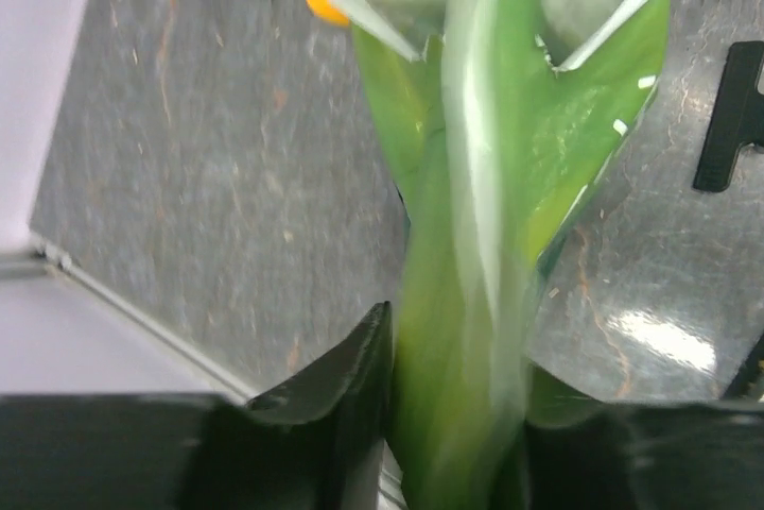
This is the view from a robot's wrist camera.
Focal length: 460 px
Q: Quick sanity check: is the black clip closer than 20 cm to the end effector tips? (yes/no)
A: no
